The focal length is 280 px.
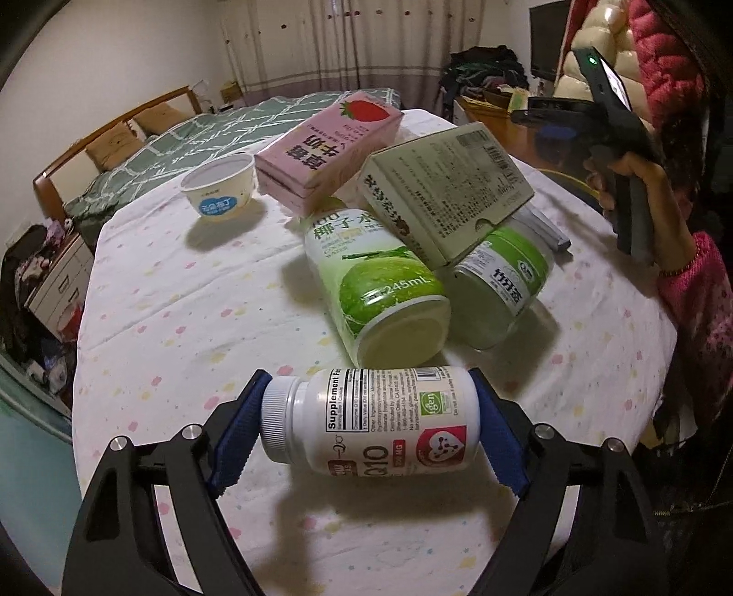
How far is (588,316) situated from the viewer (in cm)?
16.4

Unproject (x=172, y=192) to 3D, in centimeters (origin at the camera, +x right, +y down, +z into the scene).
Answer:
(-29.0, -16.7, 33.3)

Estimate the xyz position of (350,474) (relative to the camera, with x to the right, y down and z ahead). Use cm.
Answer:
(-0.5, 6.8, 9.7)

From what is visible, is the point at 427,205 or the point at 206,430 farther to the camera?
the point at 427,205

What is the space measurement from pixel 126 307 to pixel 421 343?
268 mm

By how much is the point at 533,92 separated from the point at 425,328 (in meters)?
2.134

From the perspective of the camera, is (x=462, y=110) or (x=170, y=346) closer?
(x=170, y=346)

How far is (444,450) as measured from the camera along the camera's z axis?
0.292 feet

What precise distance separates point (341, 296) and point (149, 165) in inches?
77.50

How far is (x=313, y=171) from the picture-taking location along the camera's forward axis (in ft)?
0.533

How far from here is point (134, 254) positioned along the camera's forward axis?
0.260 meters

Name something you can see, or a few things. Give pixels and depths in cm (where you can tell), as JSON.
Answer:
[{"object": "white pudding cup", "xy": [220, 188], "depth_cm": 23.8}, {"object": "green coconut-water can", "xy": [375, 284]}, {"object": "white supplement bottle", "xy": [371, 422], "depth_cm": 9.2}, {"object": "beige box", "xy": [449, 188], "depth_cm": 14.8}, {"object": "green-labelled jar", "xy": [499, 294], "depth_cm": 12.5}, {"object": "pink strawberry milk carton", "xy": [330, 147], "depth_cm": 17.1}]

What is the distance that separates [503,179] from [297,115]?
1632 millimetres

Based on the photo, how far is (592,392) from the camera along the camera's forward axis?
0.419 ft

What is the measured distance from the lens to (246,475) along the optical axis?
11.7 centimetres

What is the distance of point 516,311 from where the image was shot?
0.416ft

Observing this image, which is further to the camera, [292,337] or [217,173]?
[217,173]

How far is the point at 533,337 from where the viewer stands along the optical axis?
0.520ft
